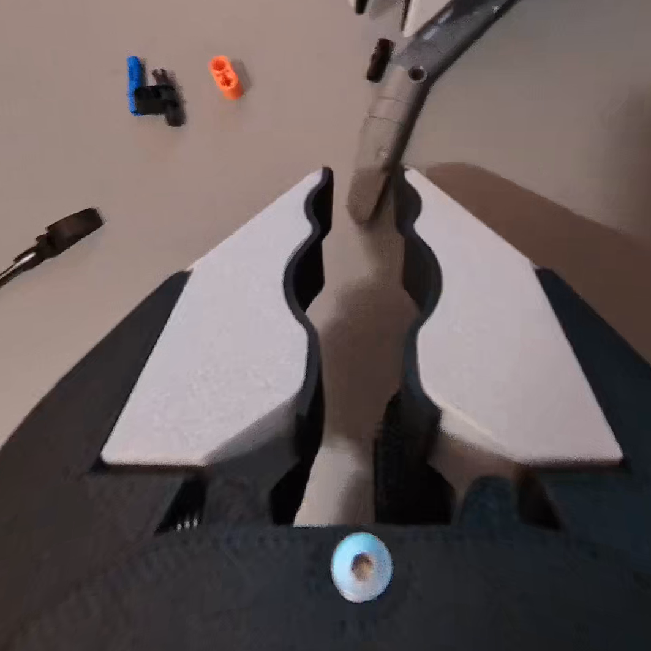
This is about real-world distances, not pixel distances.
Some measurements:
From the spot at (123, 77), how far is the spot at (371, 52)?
About 99mm.
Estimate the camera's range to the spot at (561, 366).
Somewhere near 75mm.
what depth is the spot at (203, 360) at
That's 81mm.
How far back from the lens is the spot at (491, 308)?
Estimated at 84mm.
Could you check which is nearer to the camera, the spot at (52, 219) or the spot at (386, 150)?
The spot at (386, 150) is in front.
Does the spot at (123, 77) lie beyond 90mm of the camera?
yes
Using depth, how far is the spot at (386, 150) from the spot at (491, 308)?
97mm or so.
